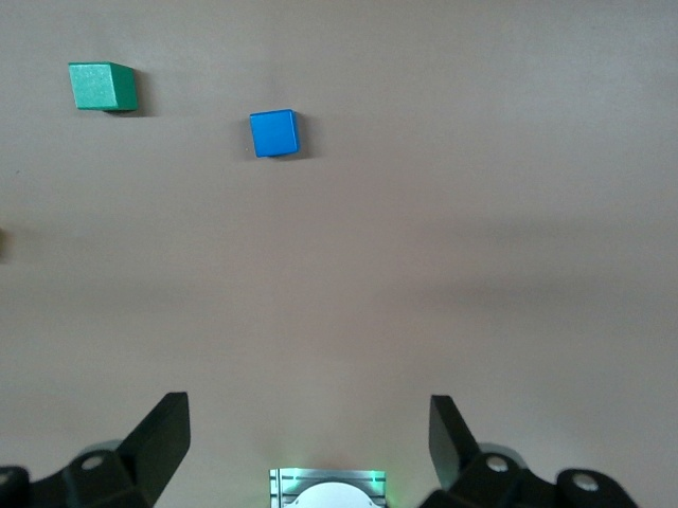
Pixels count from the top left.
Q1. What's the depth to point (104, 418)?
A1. Around 0.654 metres.

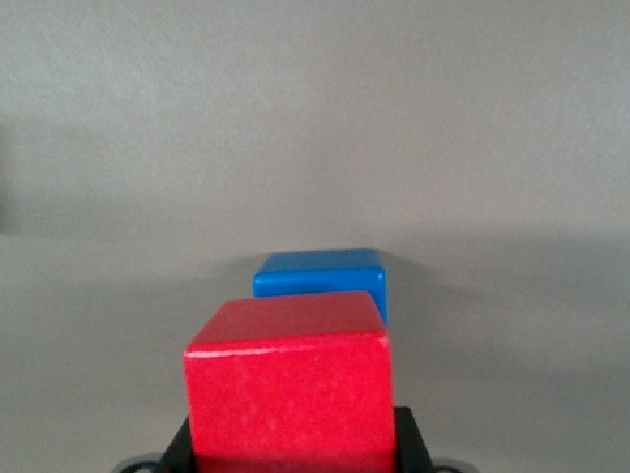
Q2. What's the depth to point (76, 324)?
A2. Around 0.248 metres.

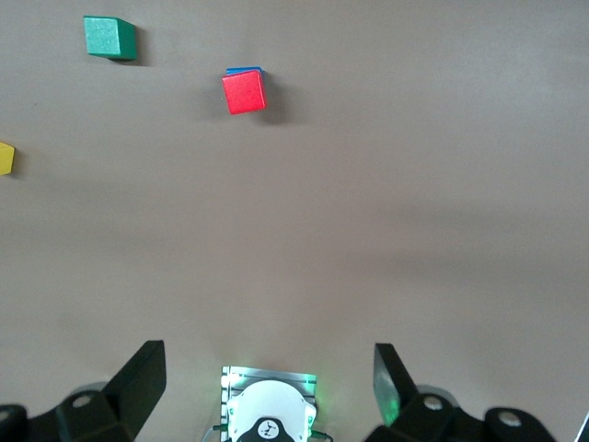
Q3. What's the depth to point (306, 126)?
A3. Around 0.575 metres.

